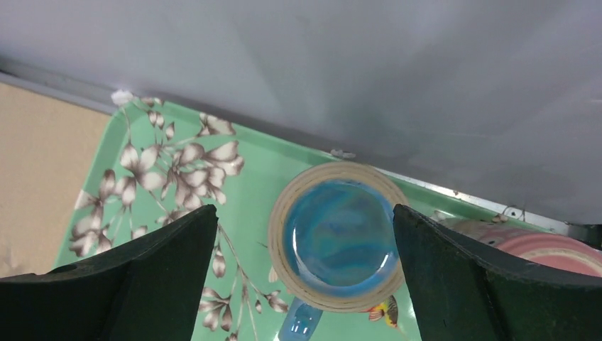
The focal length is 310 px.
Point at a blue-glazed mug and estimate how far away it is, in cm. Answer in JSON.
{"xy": [334, 238], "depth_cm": 16.9}
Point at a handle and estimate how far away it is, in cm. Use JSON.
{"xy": [298, 325], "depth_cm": 18.9}
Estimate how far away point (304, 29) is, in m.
0.131
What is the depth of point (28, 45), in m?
0.283
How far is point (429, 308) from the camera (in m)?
0.107
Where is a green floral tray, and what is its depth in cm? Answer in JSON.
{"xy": [259, 163], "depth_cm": 29.2}
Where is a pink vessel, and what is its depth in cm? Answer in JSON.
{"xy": [550, 244], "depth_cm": 15.6}
